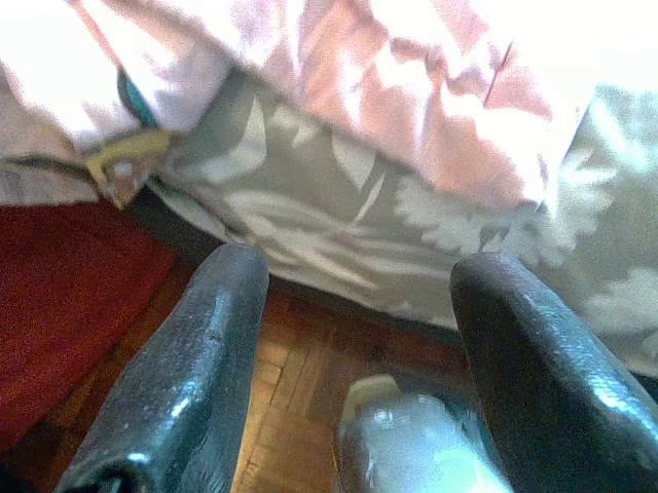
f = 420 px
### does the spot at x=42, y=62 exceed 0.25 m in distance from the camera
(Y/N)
N

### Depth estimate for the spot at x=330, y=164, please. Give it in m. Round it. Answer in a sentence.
The depth of the spot at x=330, y=164 is 0.25 m.

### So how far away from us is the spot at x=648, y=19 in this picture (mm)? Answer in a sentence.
Along the camera's viewing axis, the spot at x=648, y=19 is 190 mm out.

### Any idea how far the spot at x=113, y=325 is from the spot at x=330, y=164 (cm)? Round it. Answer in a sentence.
The spot at x=330, y=164 lies at a distance from the spot at x=113, y=325 of about 49 cm.

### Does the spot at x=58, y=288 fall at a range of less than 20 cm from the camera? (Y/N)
N

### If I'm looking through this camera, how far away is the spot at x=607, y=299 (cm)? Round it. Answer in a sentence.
The distance between the lens and the spot at x=607, y=299 is 27 cm.

